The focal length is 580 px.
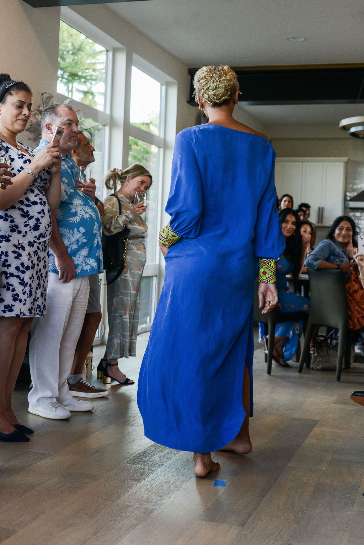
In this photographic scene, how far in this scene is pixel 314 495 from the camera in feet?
7.12

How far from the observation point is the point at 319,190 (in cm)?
1011

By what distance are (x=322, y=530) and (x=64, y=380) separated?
5.75ft

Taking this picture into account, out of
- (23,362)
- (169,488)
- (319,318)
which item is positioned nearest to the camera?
(169,488)

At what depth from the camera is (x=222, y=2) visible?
5180 mm

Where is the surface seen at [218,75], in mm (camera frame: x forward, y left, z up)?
(2297, -146, 782)

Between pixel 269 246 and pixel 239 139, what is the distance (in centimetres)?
45

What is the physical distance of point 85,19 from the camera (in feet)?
16.7

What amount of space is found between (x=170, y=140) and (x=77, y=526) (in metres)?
5.85

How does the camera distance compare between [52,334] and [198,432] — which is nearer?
[198,432]

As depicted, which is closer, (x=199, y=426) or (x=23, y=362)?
(x=199, y=426)

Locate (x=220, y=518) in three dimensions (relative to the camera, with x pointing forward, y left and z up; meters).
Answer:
(1.93, -0.13, -0.82)

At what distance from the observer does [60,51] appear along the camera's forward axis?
16.5 ft

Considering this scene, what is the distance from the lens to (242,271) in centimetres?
232

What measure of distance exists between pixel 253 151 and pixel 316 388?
2412 millimetres

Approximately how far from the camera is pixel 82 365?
367 centimetres

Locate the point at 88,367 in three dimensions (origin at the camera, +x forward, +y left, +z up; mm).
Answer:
(4086, 659, -675)

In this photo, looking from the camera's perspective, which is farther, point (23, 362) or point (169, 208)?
point (23, 362)

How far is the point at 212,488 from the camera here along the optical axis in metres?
2.20

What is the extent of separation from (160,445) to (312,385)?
1.92 m

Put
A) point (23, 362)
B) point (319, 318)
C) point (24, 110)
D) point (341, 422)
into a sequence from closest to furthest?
point (24, 110) < point (341, 422) < point (23, 362) < point (319, 318)

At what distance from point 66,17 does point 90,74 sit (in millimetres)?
640

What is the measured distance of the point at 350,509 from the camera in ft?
6.76
